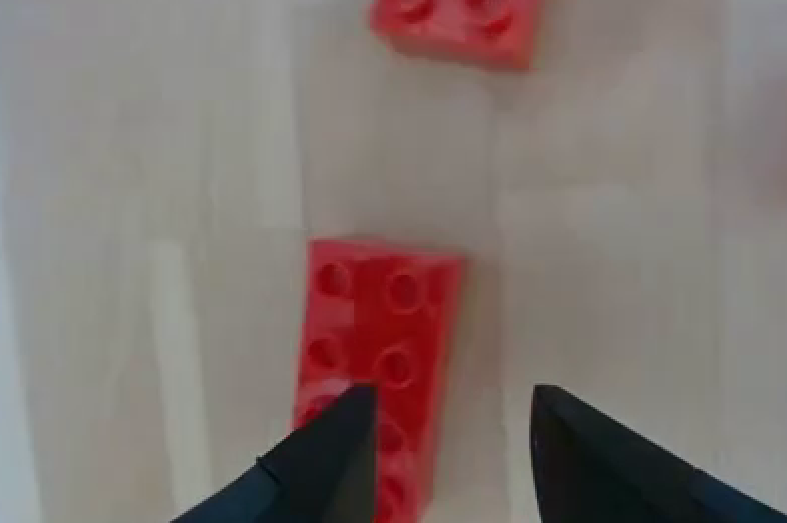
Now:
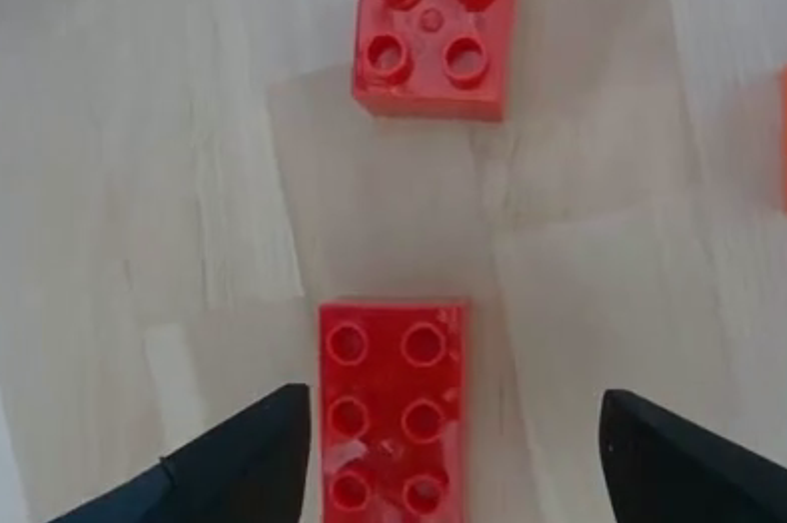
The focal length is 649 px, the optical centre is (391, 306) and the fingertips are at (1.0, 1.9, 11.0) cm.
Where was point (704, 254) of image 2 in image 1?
[714, 239]
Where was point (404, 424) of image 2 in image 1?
[377, 368]
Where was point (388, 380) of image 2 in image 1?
[366, 323]
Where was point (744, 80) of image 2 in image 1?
out of view
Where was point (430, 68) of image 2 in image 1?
[452, 9]
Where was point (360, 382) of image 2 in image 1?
[340, 321]
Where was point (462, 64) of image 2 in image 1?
[487, 9]
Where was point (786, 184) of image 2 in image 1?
out of view
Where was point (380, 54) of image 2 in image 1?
out of view
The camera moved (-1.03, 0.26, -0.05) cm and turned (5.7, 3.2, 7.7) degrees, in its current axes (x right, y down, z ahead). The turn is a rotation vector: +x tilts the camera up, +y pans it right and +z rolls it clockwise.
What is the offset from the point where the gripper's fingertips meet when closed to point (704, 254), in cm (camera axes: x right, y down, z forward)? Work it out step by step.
Same point in image 1: (714, 239)
Lens distortion: small
With the camera's turn undone = (714, 239) rotated by (-5.7, -3.2, -7.7) degrees = (660, 266)
Disparity in x = 660 - 704 = -44 px
Pixels from centre = 660 - 391 = 269 px
Depth = (focal length · move right - pixels from centre · move ahead) / disparity = (649 · (-1.03) - 269 · (-0.05)) / (-44) = (-668.47 - (-13.45)) / (-44) = -655.02 / (-44) = 14.9 cm
Right of the camera = (x - centre x) · depth / focal length = (704 - 391) · 14.9 / 649 = 7.2 cm
Down from the camera = (y - centre y) · depth / focal length = (254 - 306) · 14.9 / 649 = -1.2 cm
Offset = (right, down, depth) - fingertips = (7.2, -1.2, 14.9) - (1.0, 1.9, 11.0) = (6.2, -3.1, 3.9) cm
Between the fingers? no
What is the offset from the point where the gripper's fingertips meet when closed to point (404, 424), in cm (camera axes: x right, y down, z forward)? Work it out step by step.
Same point in image 1: (377, 368)
Lens distortion: small
With the camera's turn undone = (377, 368) rotated by (-5.7, -3.2, -7.7) degrees = (353, 438)
Disparity in x = 353 - 404 = -51 px
Pixels from centre = 353 - 391 = -38 px
Depth = (focal length · move right - pixels from centre · move ahead) / disparity = (649 · (-1.03) - (-38) · (-0.05)) / (-51) = (-668.47 - 1.9) / (-51) = -670.37 / (-51) = 13.1 cm
Right of the camera = (x - centre x) · depth / focal length = (404 - 391) · 13.1 / 649 = 0.3 cm
Down from the camera = (y - centre y) · depth / focal length = (424 - 306) · 13.1 / 649 = 2.4 cm
Offset = (right, down, depth) - fingertips = (0.3, 2.4, 13.1) - (1.0, 1.9, 11.0) = (-0.7, 0.5, 2.1) cm
Between the fingers? no
